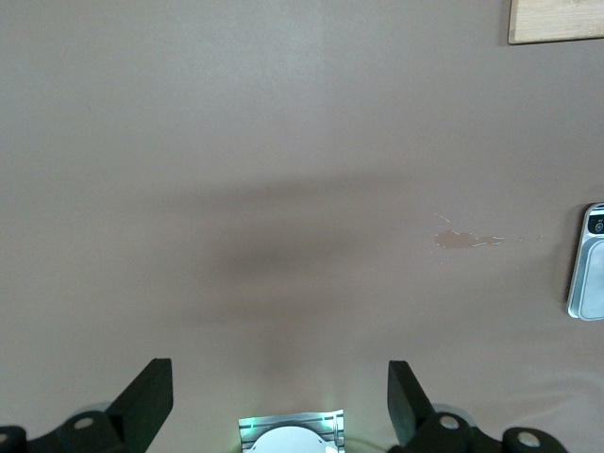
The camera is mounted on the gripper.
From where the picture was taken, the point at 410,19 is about 47.5 centimetres away.
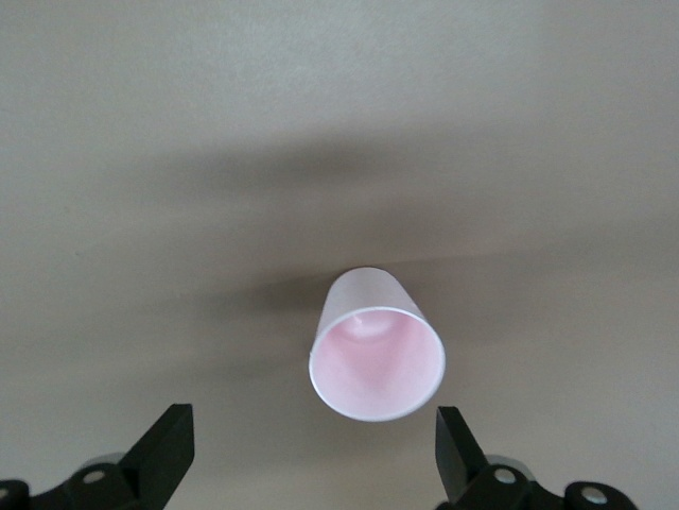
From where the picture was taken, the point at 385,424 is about 36.4 centimetres away.
